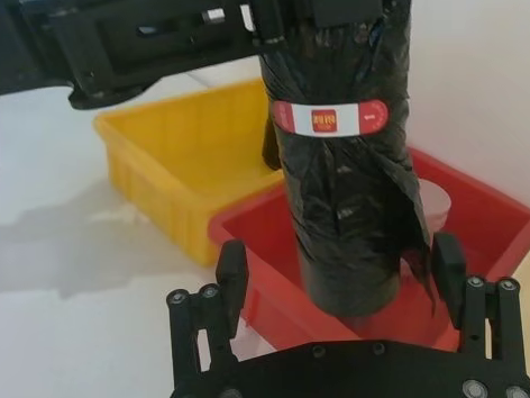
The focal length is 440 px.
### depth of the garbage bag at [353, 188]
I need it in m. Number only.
0.143

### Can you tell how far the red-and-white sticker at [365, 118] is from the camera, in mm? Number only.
131

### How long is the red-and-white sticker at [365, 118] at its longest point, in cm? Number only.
3.5

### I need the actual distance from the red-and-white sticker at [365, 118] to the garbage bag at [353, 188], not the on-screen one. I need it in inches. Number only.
1.0

